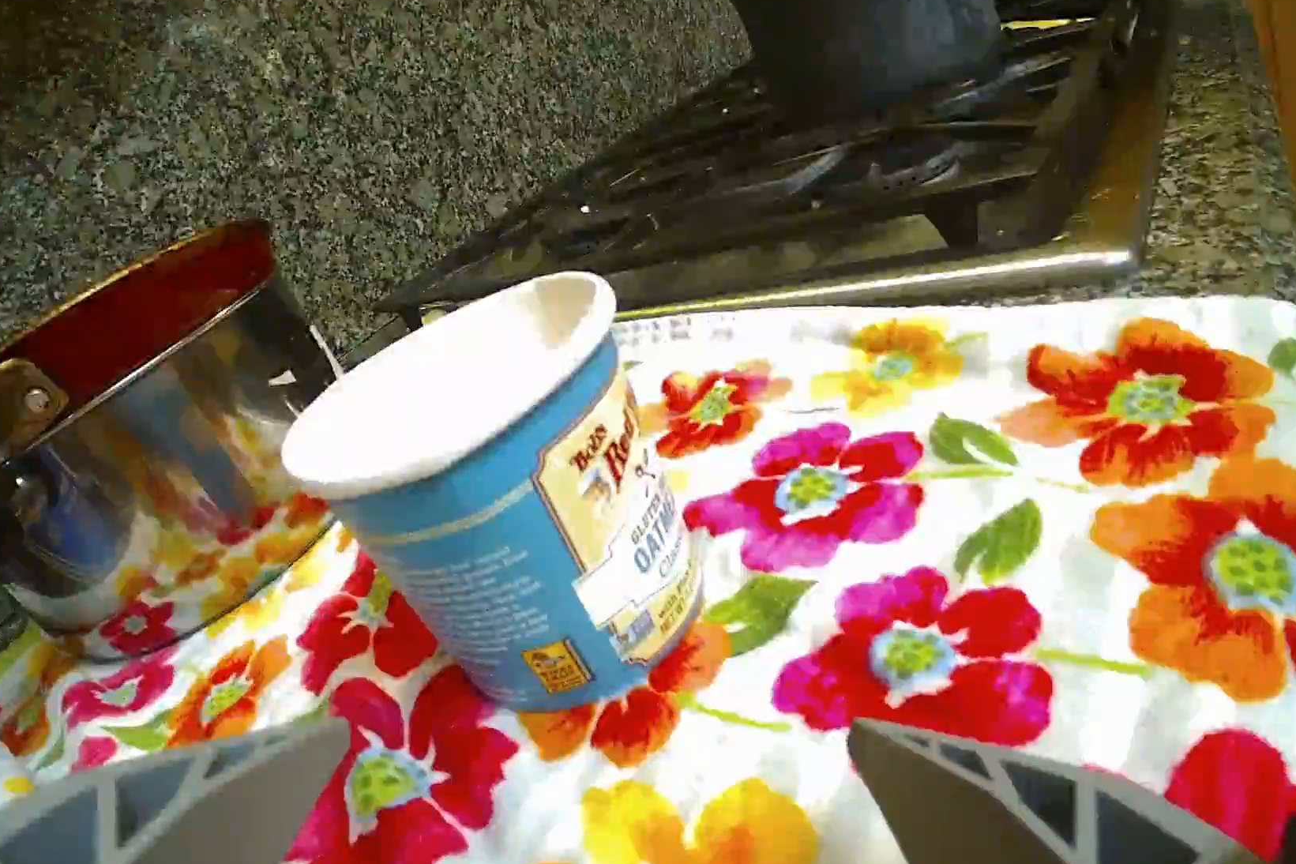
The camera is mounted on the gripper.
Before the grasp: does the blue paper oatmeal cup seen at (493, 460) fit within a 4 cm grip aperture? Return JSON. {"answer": false}
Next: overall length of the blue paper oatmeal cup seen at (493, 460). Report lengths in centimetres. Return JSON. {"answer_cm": 11.1}
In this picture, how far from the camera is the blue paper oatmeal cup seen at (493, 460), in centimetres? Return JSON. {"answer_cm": 14.7}
